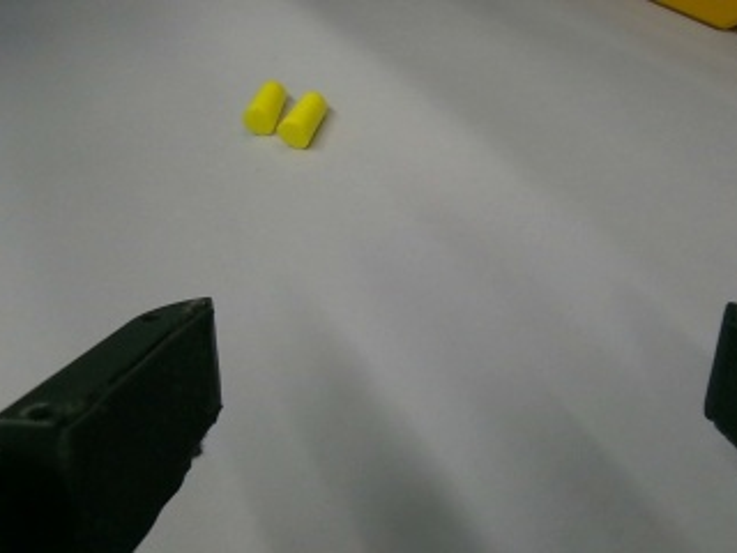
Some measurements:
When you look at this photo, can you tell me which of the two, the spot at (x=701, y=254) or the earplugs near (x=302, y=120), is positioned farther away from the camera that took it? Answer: Looks like the earplugs near (x=302, y=120).
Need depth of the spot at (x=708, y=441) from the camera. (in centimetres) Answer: Depth: 11.3 cm.
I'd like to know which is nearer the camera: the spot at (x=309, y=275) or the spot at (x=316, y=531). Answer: That would be the spot at (x=316, y=531).
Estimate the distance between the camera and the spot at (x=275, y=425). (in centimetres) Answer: 13.6 cm.
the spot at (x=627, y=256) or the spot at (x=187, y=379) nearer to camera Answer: That's the spot at (x=187, y=379).
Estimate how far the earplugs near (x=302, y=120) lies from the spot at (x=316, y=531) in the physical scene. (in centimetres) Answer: Around 14.1 cm.
